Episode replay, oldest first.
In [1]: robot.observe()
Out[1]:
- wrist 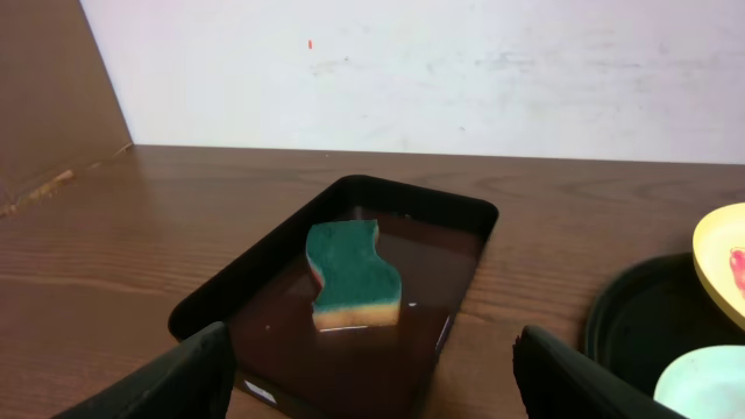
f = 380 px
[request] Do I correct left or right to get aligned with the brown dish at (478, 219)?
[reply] right
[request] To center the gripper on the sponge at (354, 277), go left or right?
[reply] left
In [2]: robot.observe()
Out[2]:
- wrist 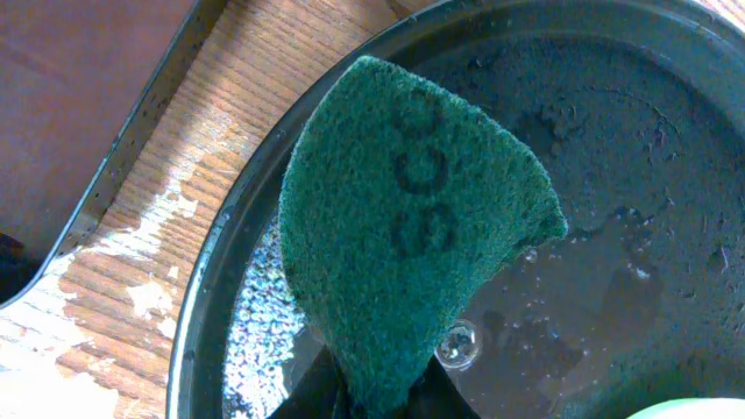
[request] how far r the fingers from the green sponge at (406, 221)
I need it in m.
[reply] 0.041
